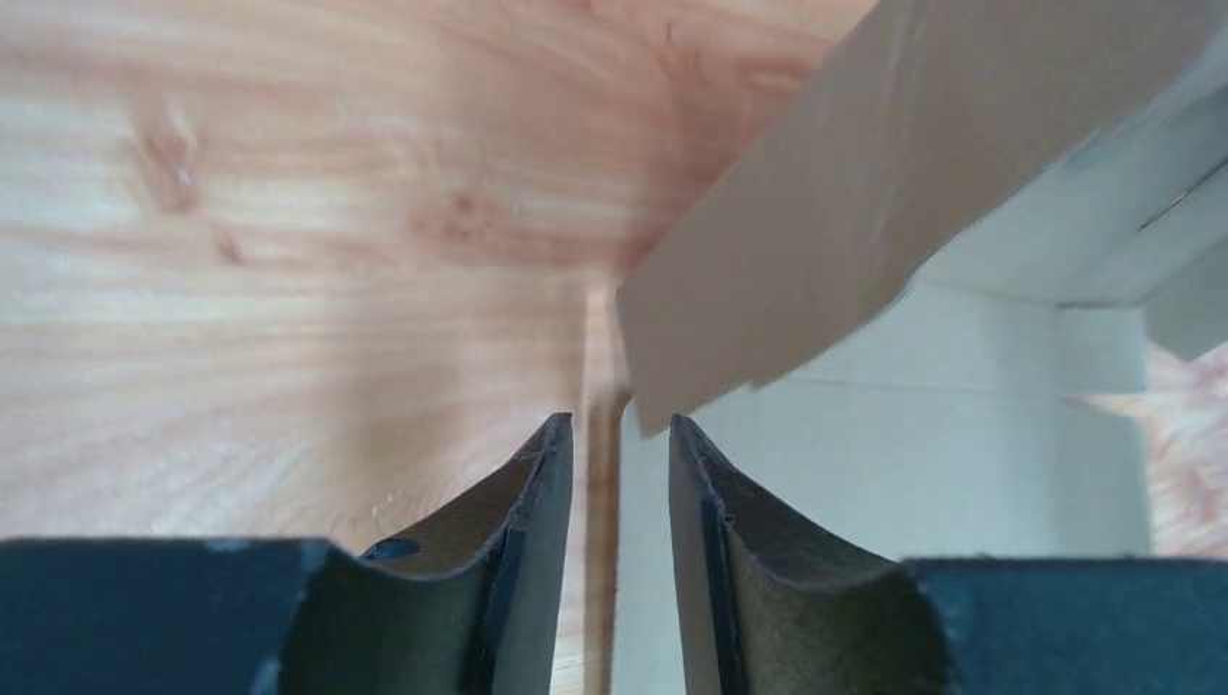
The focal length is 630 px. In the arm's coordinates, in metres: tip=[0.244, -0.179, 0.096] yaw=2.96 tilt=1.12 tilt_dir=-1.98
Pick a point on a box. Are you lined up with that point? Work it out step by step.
Box: pixel (936, 288)
Going straight down, the gripper lands at: (513, 438)
Error right in the image ≈ 0.235 m
Error up in the image ≈ 0.090 m
Image right, in the arm's axes = (cos(yaw), sin(yaw)) = (cos(2.96), sin(2.96)) = (-0.984, 0.181)
Image up, in the arm's axes = (-sin(yaw), cos(yaw)) = (-0.181, -0.984)
Move = error right × image right + error up × image up = 0.235 × (-0.984, 0.181) + 0.090 × (-0.181, -0.984) = (-0.248, -0.046) m
New position = tip + move = (0.244, -0.179) + (-0.248, -0.046) = (-0.004, -0.225) m
Length of the move = √((-0.248)² + (-0.046)²) = 0.252 m
Lined up (within 0.02 m)? 0.252 ≥ 0.02, so no
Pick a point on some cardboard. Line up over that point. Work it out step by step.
Cardboard: pixel (965, 94)
Going straight down, the gripper lands at: (513, 438)
Error right in the image ≈ 0.040 m
Error up in the image ≈ 0.061 m
Image right, in the arm's axes = (cos(yaw), sin(yaw)) = (cos(2.96), sin(2.96)) = (-0.984, 0.181)
Image up, in the arm's axes = (-sin(yaw), cos(yaw)) = (-0.181, -0.984)
Move = error right × image right + error up × image up = 0.040 × (-0.984, 0.181) + 0.061 × (-0.181, -0.984) = (-0.050, -0.053) m
New position = tip + move = (0.244, -0.179) + (-0.050, -0.053) = (0.194, -0.232) m
Length of the move = √((-0.050)² + (-0.053)²) = 0.073 m
Lined up before moving (within 0.02 m)? 0.073 ≥ 0.02, so no
